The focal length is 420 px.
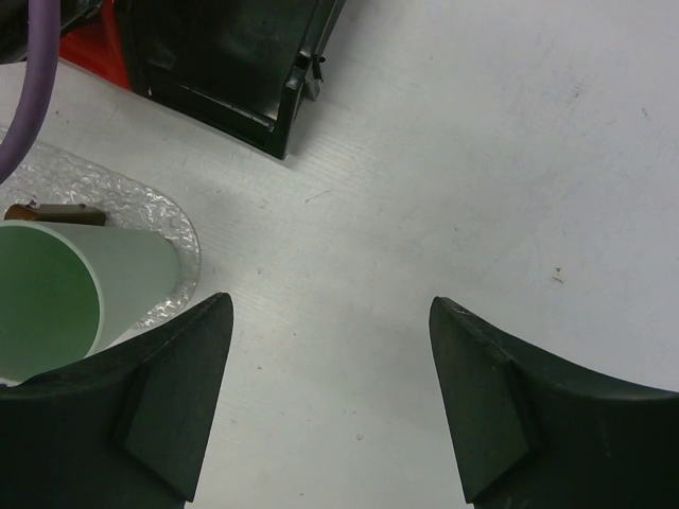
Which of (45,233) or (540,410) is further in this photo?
(45,233)

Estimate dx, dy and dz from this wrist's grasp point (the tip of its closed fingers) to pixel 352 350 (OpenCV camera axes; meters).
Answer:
(0.016, 0.061, 0.193)

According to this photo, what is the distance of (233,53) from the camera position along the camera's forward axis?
318 mm

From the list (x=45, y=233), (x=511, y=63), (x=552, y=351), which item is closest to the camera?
(x=45, y=233)

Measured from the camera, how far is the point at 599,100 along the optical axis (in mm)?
315

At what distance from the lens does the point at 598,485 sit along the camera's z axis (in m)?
0.06

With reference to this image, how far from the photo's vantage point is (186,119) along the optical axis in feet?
1.07

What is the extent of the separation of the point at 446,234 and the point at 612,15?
0.20m

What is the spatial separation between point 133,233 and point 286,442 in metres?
0.21

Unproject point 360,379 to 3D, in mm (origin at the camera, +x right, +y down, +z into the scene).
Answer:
(19, 104, 345)

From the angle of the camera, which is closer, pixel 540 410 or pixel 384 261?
pixel 540 410

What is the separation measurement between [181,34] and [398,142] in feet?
0.58

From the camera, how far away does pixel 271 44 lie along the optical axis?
31.6 cm

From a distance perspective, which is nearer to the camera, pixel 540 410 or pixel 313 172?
pixel 540 410

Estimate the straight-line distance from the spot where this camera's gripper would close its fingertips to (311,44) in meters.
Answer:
0.17

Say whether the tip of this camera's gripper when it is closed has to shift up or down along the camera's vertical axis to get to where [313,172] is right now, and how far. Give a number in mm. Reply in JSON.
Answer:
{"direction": "up", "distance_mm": 82}

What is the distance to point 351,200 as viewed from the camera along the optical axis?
0.33 meters

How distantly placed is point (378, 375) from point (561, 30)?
30.3 cm

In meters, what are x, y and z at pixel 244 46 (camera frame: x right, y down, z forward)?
(-0.071, -0.158, 0.317)

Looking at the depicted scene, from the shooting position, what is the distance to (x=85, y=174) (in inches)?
13.11

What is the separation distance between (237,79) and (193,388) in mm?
273

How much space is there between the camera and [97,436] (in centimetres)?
6.6

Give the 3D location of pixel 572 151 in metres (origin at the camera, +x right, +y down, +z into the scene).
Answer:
(0.181, -0.079, 0.320)

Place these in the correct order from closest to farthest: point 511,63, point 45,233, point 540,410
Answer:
1. point 540,410
2. point 45,233
3. point 511,63

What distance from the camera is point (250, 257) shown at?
33.7 cm

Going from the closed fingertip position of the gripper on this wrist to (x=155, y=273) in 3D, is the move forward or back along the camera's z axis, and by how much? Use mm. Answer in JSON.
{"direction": "forward", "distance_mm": 133}

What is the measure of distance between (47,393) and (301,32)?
0.32 meters
